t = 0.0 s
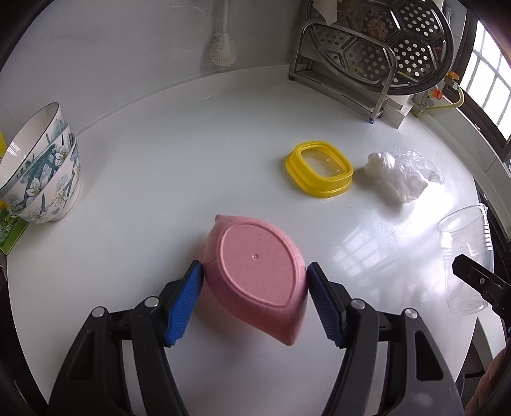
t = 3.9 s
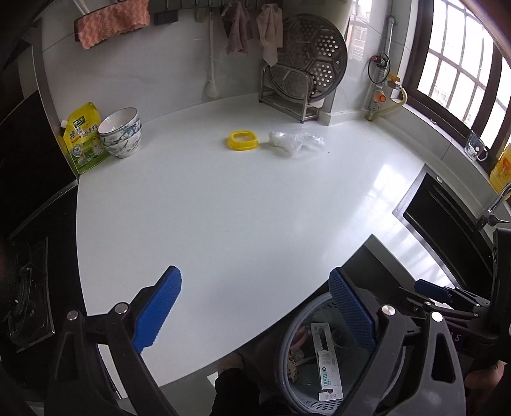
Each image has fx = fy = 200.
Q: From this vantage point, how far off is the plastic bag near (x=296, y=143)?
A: Maybe 41.1 cm.
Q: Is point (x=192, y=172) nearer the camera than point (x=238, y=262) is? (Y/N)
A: N
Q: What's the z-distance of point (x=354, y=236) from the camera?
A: Close to 30.7 cm.
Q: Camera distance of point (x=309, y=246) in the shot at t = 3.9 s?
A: The camera is 29.2 cm from point (x=309, y=246) in the shot at t = 3.9 s.
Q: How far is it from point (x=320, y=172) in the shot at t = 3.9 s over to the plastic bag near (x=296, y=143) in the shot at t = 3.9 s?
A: It's about 8.6 cm.
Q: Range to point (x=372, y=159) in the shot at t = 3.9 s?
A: It's 46.9 cm away.
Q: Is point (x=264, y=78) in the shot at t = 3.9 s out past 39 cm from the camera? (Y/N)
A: Y
